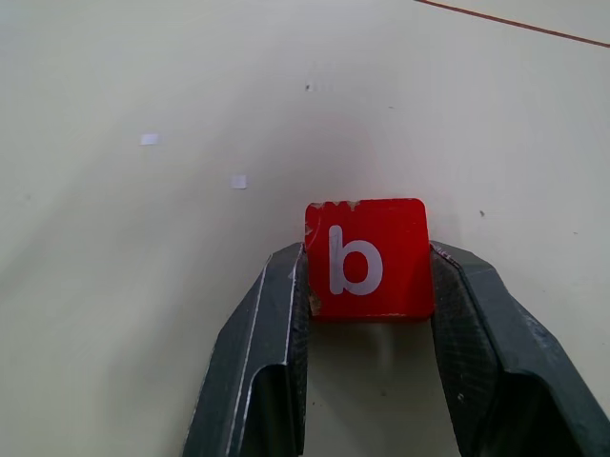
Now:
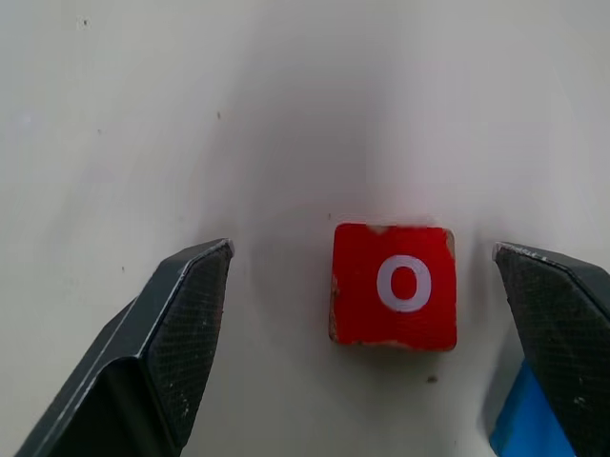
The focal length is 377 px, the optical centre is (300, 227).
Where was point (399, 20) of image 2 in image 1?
out of view
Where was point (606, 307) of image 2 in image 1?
on the gripper
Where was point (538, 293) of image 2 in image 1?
on the gripper
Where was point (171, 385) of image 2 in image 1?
on the gripper
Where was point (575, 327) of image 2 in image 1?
on the gripper
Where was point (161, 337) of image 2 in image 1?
on the gripper
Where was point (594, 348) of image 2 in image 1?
on the gripper
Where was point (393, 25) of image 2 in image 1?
out of view
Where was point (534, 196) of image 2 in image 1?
out of view
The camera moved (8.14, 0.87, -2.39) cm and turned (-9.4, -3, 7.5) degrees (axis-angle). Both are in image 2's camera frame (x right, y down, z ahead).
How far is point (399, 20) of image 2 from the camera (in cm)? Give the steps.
In image 1: out of view, so can't triangulate
Depth by eye ≈ 12.5 cm
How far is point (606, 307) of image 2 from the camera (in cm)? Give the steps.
In image 1: it moves with the camera, so can't triangulate
Depth by eye ≈ 6.4 cm
